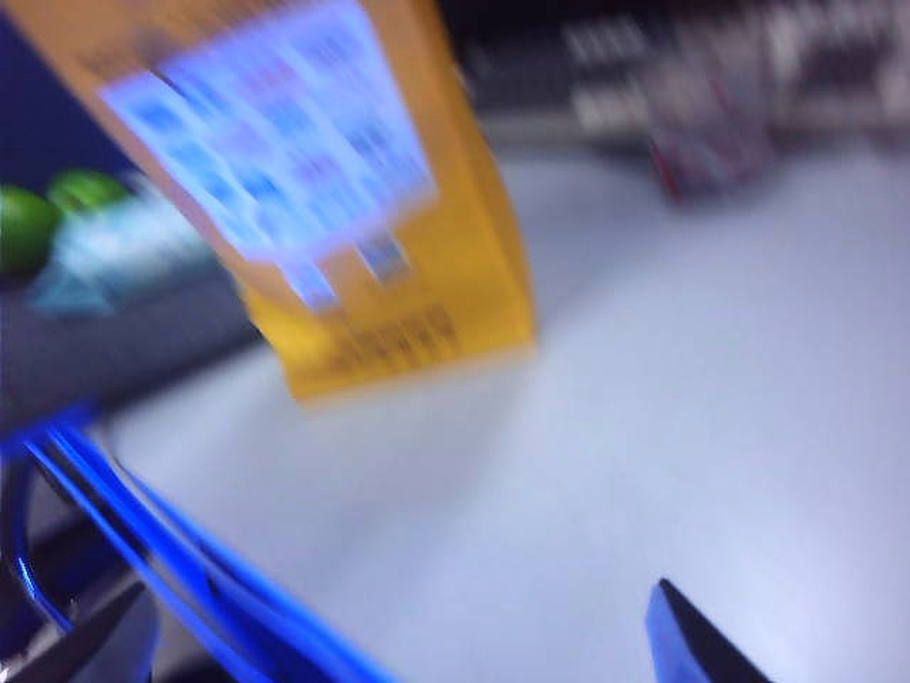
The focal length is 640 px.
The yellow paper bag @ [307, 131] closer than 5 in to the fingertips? nope
